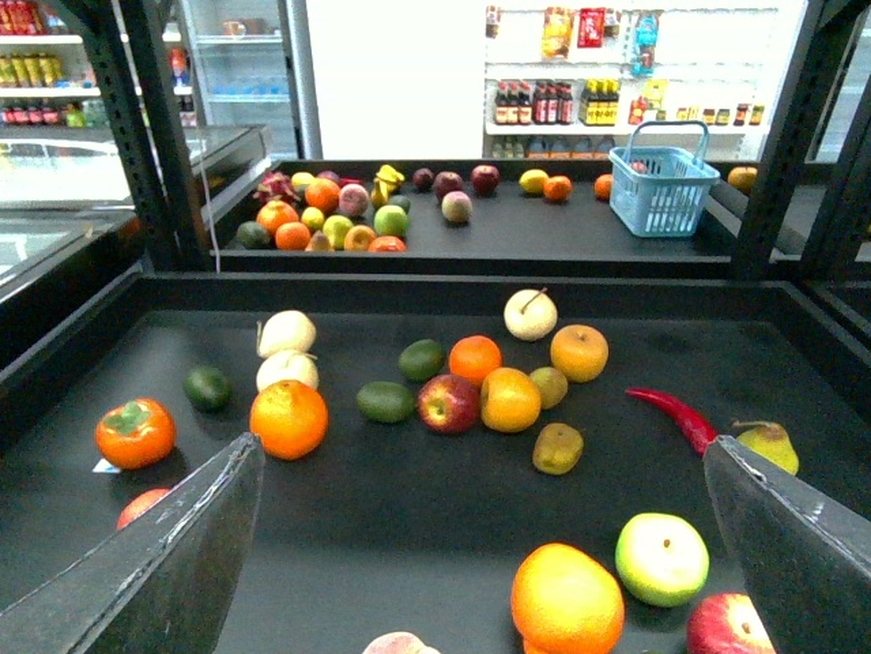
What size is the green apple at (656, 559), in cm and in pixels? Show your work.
Real size ≈ 8.5 cm
Edges: (615, 559), (708, 559)
Size in pixels = 708 − 615 = 93 px
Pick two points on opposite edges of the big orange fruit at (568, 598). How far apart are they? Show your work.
Real size ≈ 9.6 cm
Edges: (511, 598), (622, 598)
Size in pixels = 622 − 511 = 111 px
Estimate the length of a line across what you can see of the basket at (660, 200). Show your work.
Real size ≈ 29.7 cm
Edges: (613, 179), (719, 179)
Size in pixels = 719 − 613 = 106 px
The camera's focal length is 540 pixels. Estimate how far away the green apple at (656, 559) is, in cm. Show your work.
Distance = focal length × real size / size in pixels = 540 × 8.5 / 93 = 49.4 cm
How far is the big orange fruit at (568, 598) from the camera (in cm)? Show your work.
Distance = focal length × real size / size in pixels = 540 × 9.6 / 111 = 46.7 cm
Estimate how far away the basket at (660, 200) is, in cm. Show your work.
Distance = focal length × real size / size in pixels = 540 × 29.7 / 106 = 151.3 cm
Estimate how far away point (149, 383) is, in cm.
85.0
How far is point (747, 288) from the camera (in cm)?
100.7
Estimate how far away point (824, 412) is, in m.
0.79
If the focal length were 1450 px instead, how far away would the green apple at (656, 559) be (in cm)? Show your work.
Distance = focal length × real size / size in pixels = 1450 × 8.5 / 93 = 132.5 cm
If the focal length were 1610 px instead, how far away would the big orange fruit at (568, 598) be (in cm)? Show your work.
Distance = focal length × real size / size in pixels = 1610 × 9.6 / 111 = 139.2 cm
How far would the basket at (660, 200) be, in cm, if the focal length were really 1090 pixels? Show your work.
Distance = focal length × real size / size in pixels = 1090 × 29.7 / 106 = 305.4 cm
